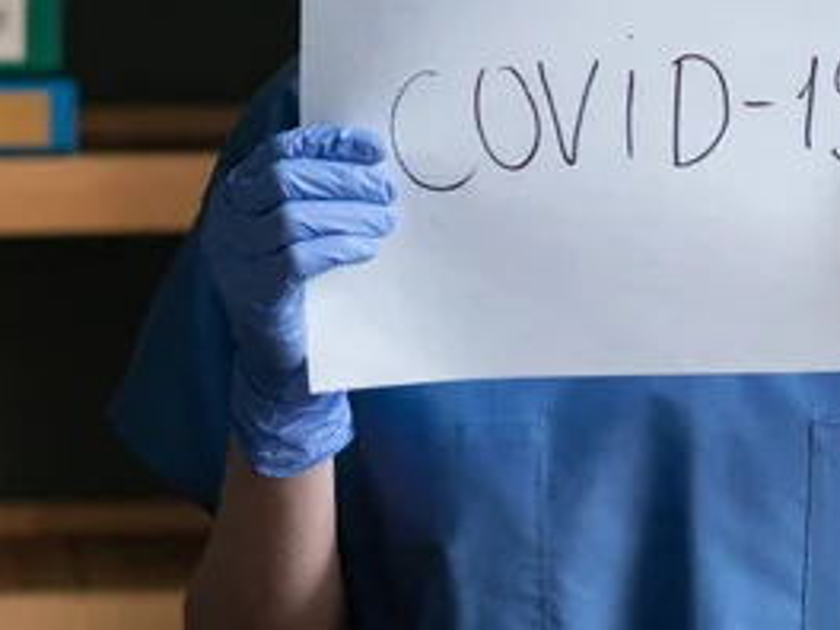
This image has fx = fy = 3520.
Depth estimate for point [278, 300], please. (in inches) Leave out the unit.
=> 60.3
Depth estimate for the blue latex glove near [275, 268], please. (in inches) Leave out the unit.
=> 59.9
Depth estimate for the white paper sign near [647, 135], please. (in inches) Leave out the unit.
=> 61.3
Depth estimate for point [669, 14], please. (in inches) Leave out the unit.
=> 61.3
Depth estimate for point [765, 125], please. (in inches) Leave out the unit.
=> 61.2
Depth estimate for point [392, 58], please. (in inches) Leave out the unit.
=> 61.4
